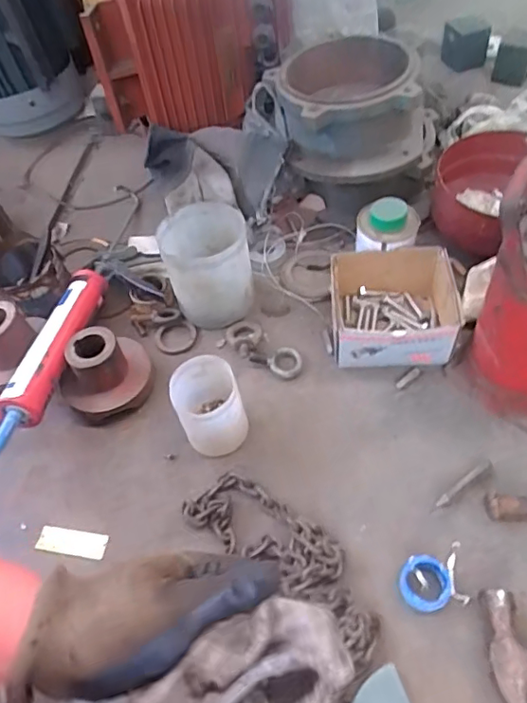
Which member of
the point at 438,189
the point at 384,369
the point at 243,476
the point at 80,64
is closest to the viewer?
the point at 243,476

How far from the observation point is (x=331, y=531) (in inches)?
23.16

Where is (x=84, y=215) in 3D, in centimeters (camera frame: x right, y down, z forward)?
(-32.6, -24.8, 98.4)

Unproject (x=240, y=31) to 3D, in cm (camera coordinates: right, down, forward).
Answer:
(-3.5, -48.5, 81.9)

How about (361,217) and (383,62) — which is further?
(383,62)

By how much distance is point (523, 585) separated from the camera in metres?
0.53

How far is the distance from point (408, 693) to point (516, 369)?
13.14 inches

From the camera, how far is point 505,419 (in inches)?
25.29

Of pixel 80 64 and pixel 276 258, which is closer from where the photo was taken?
pixel 276 258

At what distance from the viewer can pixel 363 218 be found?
741 mm

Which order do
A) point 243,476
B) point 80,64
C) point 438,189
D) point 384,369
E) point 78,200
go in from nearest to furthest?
1. point 243,476
2. point 384,369
3. point 438,189
4. point 78,200
5. point 80,64

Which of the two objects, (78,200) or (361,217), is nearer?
(361,217)

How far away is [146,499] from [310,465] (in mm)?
197

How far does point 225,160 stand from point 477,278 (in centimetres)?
42.7

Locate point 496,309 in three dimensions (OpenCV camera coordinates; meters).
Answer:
(0.244, -0.044, 0.566)

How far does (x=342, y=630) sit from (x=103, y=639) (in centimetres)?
29.3

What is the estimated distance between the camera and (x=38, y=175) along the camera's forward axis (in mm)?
1054

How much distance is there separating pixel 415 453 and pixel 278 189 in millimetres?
469

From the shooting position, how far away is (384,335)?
653 mm

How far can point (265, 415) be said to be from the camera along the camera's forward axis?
69.5 cm

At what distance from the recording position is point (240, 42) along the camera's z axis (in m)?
0.84

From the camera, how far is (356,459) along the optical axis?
633mm

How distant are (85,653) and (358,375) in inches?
19.40
